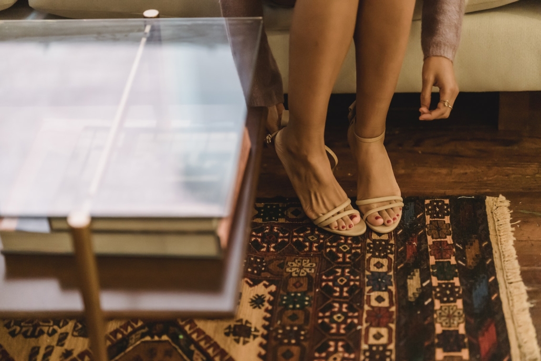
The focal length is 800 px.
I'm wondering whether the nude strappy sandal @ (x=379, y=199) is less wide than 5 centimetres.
Nope.
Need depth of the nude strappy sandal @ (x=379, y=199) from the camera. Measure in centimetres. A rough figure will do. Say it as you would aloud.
One hundred forty-two centimetres.
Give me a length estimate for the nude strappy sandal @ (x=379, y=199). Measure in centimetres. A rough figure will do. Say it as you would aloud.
Twenty-four centimetres.
